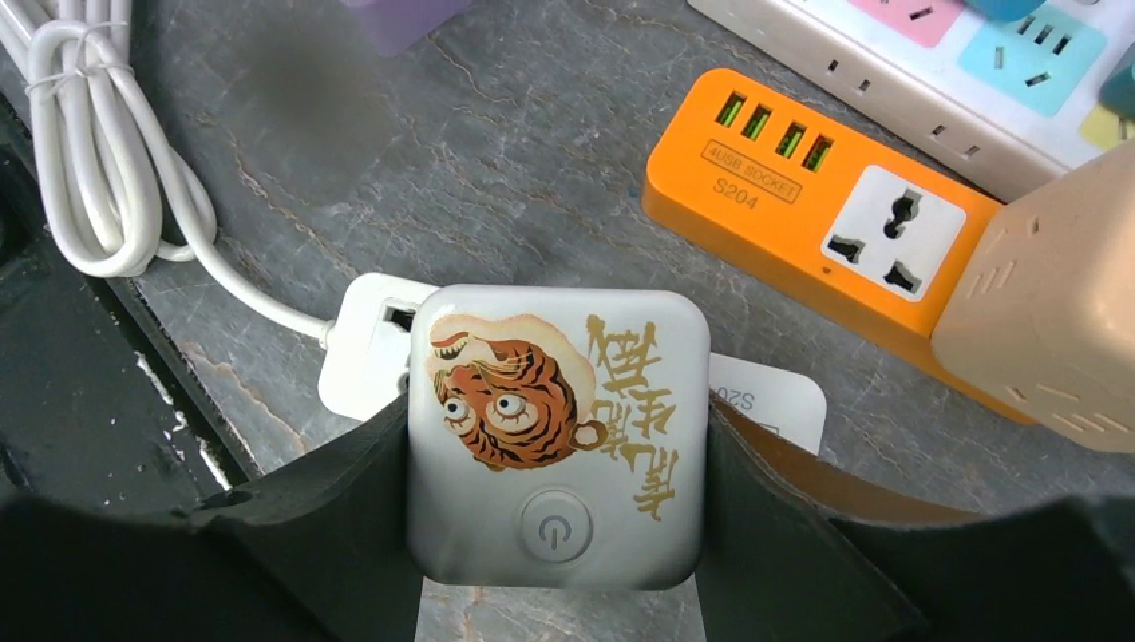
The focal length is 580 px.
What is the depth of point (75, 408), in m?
0.226
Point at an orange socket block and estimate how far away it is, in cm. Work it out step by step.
Location: (803, 201)
Edge pixels: (812, 308), (896, 153)
Apparent span = √((896 − 812)² + (308 − 153)²) = 176 px
Real span ≈ 5.5 cm
Distance = focal length × real span ÷ apparent span = 580 × 5.5 ÷ 176 = 18.1 cm
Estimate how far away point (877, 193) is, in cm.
18.0
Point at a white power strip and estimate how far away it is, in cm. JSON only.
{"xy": [368, 341], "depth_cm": 19.0}
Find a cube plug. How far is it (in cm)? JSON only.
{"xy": [556, 435], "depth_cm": 10.5}
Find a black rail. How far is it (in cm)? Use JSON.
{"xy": [80, 442], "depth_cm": 22.4}
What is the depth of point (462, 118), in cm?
23.2
